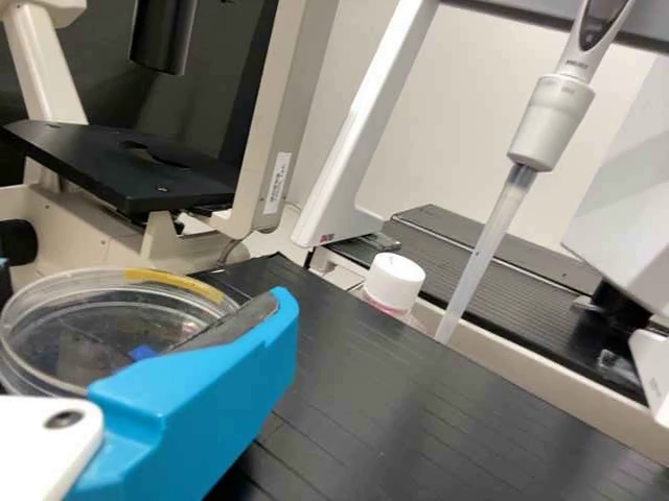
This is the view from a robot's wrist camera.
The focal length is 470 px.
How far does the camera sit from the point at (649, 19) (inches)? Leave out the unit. 12
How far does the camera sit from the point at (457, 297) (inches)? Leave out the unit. 13
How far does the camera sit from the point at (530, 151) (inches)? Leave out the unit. 12
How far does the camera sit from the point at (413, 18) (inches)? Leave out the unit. 15
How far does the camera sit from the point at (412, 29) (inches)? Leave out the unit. 15
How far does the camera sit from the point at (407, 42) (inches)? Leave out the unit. 15
